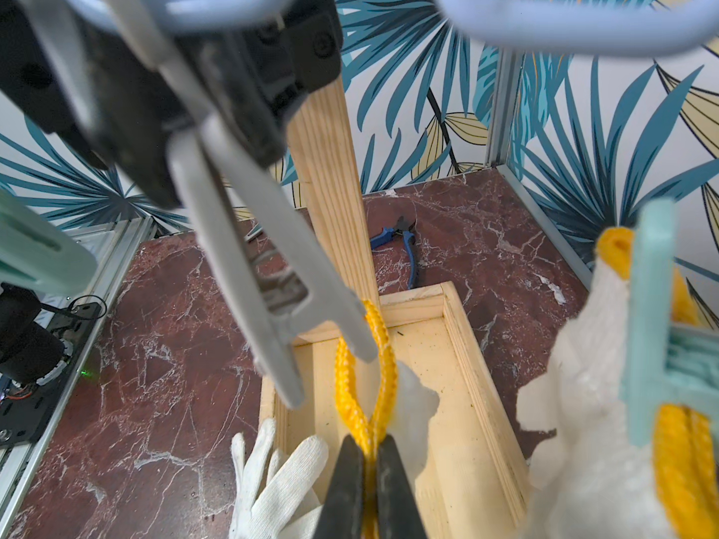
Between the surface at (139, 300) and the surface at (55, 495), what's closest to the camera?
surface at (55, 495)

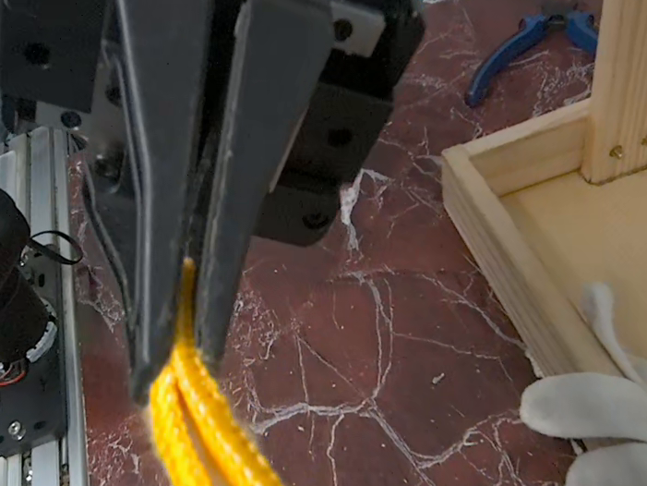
Between the surface at (346, 141) and the surface at (403, 408), what's closest to the camera?
surface at (346, 141)

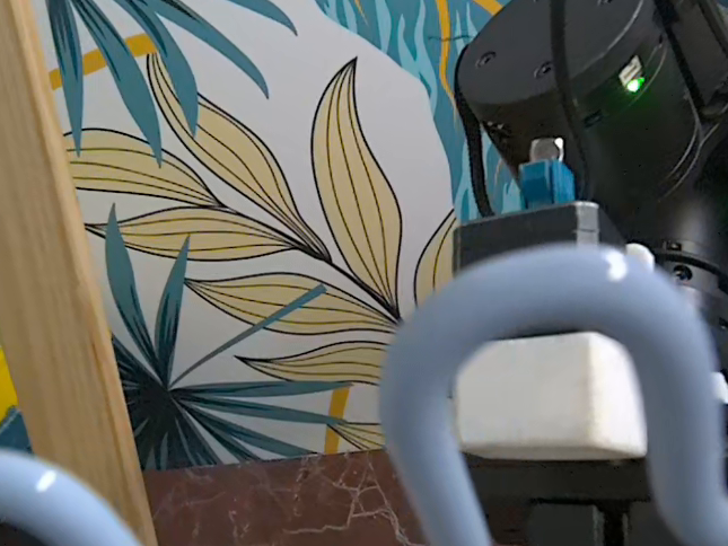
Between the surface at (281, 173) and the surface at (566, 121), what's closest to the camera?
surface at (566, 121)

